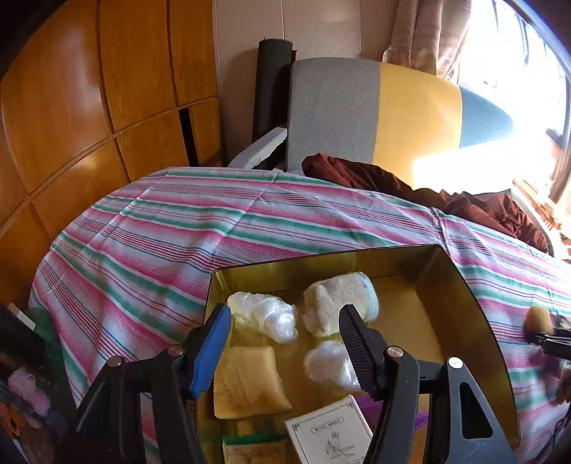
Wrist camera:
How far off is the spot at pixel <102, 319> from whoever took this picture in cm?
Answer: Along the camera's viewing axis, the spot at pixel <102, 319> is 21.5 centimetres out.
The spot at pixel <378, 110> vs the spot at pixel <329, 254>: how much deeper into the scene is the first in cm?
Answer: Along the viewing axis, the spot at pixel <378, 110> lies beyond the spot at pixel <329, 254> by 46.2 centimetres.
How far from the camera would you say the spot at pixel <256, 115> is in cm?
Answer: Relative to the camera, the spot at pixel <256, 115> sits at a depth of 92.0 centimetres.
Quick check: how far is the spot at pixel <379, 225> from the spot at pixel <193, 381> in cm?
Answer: Going straight from the spot at pixel <379, 225> to the spot at pixel <193, 381> covers 34.6 centimetres.
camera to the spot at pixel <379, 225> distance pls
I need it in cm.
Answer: From the lens, the spot at pixel <379, 225> is about 33.8 centimetres away.
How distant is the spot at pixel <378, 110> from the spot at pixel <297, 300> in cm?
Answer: The Euclidean distance from the spot at pixel <297, 300> to the spot at pixel <378, 110> measures 84.4 centimetres.
